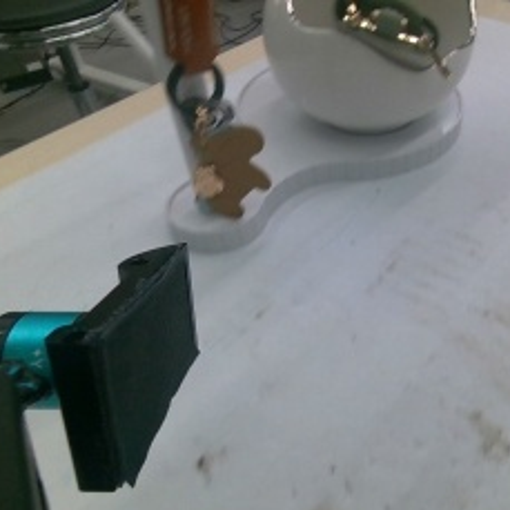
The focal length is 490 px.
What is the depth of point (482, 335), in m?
0.23
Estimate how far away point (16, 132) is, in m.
1.57
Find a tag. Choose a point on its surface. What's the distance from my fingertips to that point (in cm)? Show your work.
Where the fingertips would meet: at (370, 299), depth ≈ 11.4 cm
Tag: at (190, 38), depth ≈ 19.9 cm
Forward = object depth − fingertip depth = 19.9 − 11.4 = 8.5 cm
Right of the fingertips ≈ -6.7 cm
Down from the fingertips ≈ -10.2 cm
Distance = √(forward² + right² + down²) = √(8.5² + (-6.7)² + (-10.2)²) = 14.9 cm
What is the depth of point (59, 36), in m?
0.92
